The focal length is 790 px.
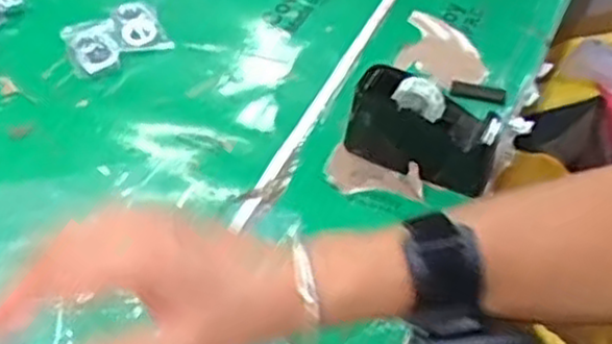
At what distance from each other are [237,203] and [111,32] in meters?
0.222

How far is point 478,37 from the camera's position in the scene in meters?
0.702

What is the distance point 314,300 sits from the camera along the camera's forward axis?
37.4 centimetres

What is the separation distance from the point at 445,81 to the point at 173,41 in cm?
24.3

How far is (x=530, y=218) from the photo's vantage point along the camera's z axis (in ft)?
1.278

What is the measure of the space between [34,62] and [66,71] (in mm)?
30

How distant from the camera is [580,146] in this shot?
93.0 cm

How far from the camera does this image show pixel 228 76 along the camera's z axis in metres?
0.685

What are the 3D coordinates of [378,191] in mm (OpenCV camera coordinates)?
(56, 15, 601)

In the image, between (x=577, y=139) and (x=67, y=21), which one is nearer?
(x=67, y=21)

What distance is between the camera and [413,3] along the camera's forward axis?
735 millimetres

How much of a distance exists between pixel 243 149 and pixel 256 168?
19mm

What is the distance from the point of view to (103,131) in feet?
2.093

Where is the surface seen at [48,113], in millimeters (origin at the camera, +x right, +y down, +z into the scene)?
(-206, -47, 643)

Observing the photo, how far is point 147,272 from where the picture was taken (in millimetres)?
368

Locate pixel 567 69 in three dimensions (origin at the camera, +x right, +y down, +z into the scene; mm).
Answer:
(282, -111, 843)

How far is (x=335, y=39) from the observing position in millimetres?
703

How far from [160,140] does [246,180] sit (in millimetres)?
79

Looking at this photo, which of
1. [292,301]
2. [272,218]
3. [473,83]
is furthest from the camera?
[473,83]

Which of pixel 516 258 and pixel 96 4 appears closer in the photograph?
pixel 516 258

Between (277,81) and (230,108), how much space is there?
0.050 meters

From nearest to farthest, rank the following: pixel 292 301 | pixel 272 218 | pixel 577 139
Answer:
1. pixel 292 301
2. pixel 272 218
3. pixel 577 139
